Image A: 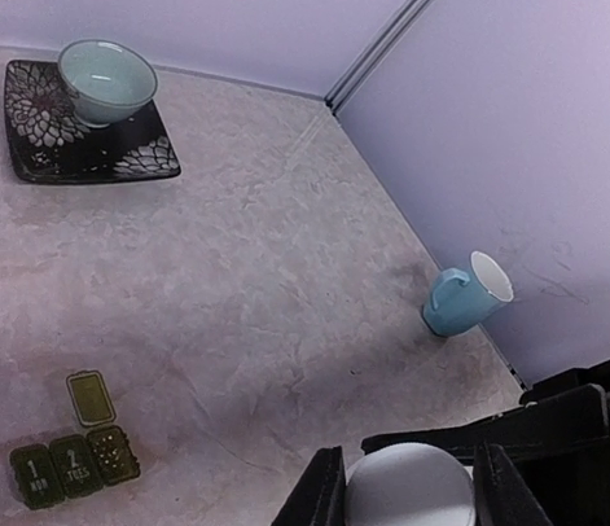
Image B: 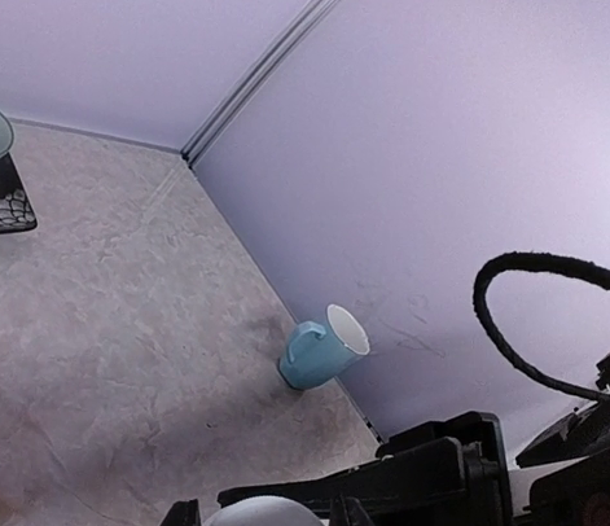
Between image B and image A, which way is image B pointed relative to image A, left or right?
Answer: right
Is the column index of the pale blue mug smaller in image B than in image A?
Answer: yes
